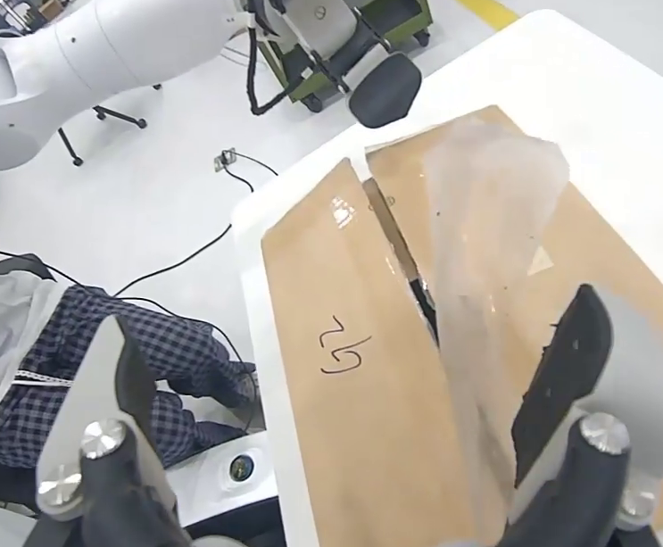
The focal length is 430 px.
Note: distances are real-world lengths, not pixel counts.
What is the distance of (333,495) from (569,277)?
0.20m

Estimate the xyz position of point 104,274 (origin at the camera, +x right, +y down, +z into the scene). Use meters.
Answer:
(-1.021, 0.005, 1.914)

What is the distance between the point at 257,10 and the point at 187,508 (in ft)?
2.58

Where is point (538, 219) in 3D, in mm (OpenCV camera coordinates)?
(133, -36, 272)

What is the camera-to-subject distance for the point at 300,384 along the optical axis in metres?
0.31

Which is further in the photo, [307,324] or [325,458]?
[307,324]

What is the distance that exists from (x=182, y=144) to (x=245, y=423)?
159.6cm

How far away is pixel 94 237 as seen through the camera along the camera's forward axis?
2115mm

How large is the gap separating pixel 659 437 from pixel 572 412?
16 mm

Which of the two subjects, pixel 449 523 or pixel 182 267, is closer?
pixel 449 523

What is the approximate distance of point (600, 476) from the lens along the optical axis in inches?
2.47

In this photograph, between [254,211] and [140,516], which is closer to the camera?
[140,516]

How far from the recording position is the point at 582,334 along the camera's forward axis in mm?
86

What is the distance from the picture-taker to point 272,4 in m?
0.30

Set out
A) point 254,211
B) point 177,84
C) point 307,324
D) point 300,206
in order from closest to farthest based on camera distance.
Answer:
point 307,324 < point 300,206 < point 254,211 < point 177,84

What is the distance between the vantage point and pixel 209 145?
2.08 metres

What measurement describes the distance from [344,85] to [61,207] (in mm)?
2642

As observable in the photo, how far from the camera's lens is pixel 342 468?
261 mm

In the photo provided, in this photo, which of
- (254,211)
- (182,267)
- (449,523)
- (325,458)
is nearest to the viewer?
(449,523)

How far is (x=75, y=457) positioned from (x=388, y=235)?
27.5 cm

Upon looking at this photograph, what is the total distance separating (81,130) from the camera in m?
2.92

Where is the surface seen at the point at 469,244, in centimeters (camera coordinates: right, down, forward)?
(8.9, -2.0, 28.1)

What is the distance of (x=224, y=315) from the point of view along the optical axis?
1.46 meters
